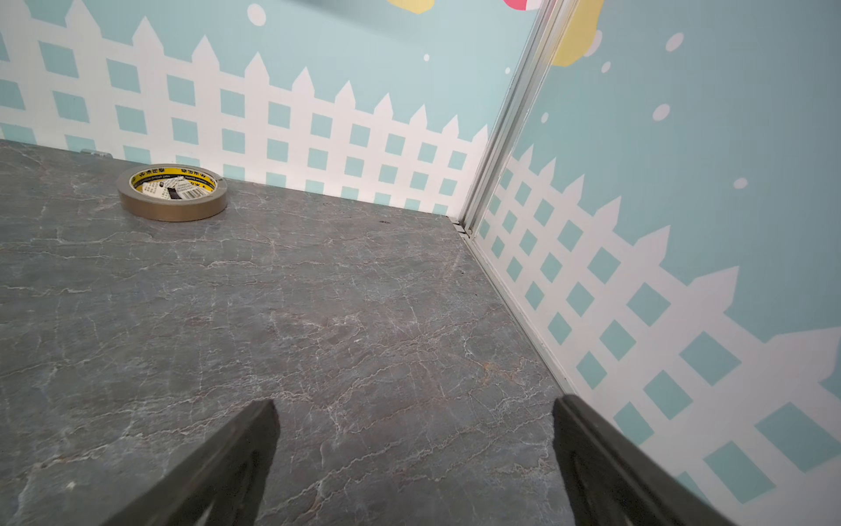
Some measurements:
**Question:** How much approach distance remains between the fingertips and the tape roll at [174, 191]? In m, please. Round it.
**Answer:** About 0.27 metres.

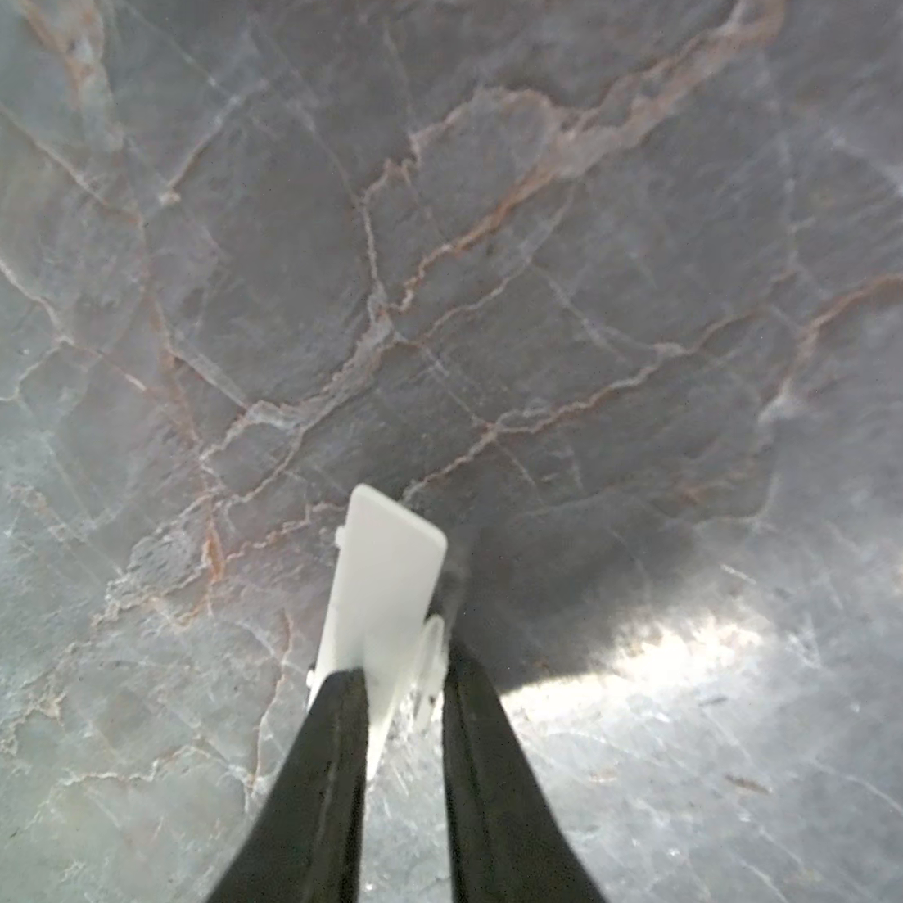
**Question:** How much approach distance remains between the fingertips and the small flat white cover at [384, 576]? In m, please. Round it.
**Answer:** About 0.01 metres.

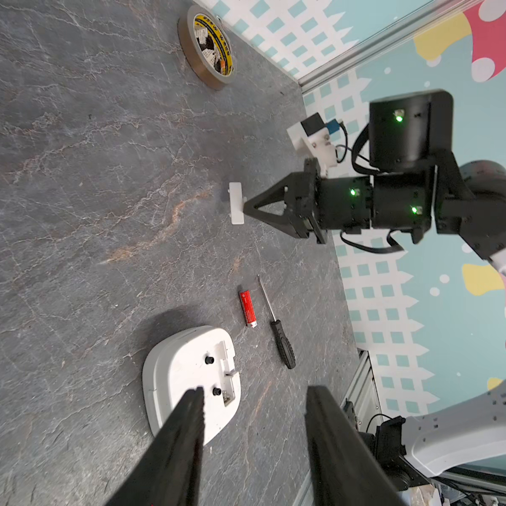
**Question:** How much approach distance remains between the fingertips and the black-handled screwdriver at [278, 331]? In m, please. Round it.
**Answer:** About 0.27 metres.

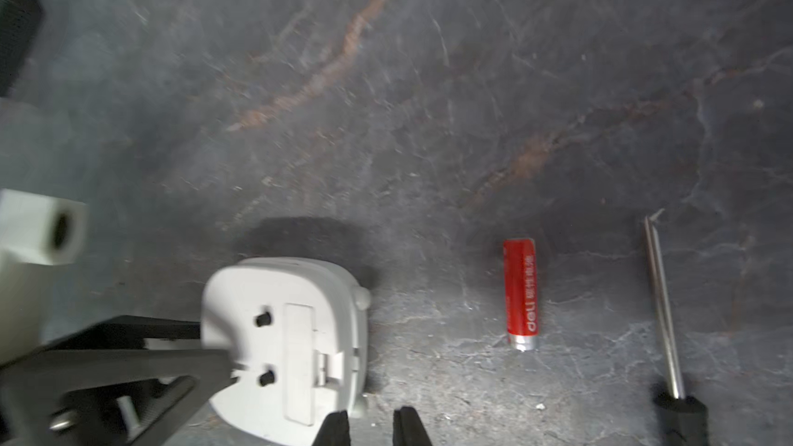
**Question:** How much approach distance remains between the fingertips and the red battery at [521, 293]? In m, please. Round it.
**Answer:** About 0.06 metres.

